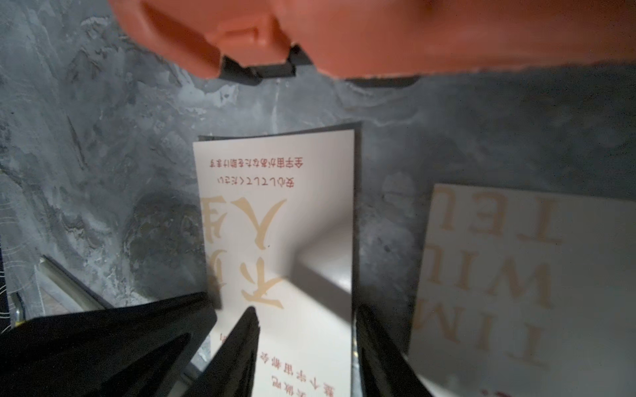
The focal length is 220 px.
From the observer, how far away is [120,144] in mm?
168

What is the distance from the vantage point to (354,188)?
3.66 inches

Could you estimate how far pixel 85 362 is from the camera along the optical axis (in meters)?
0.086

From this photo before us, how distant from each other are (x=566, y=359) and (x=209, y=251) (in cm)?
15.6

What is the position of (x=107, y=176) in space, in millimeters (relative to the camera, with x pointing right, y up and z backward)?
(-164, 13, -182)

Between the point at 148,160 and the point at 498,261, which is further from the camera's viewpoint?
the point at 148,160

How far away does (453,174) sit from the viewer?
0.253 feet

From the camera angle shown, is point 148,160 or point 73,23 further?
point 73,23

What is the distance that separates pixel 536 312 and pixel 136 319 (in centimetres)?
16.4

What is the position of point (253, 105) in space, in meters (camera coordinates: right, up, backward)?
(-0.027, 0.042, -0.111)

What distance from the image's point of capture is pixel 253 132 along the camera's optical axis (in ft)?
0.369

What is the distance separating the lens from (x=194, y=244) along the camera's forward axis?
0.142 m

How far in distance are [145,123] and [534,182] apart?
0.203 meters

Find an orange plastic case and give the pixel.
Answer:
(379,30)

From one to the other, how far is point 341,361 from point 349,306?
2.7 centimetres

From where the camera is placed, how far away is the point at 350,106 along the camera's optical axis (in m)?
0.090

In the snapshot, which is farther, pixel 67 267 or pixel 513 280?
pixel 67 267

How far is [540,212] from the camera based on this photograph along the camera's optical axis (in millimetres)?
68
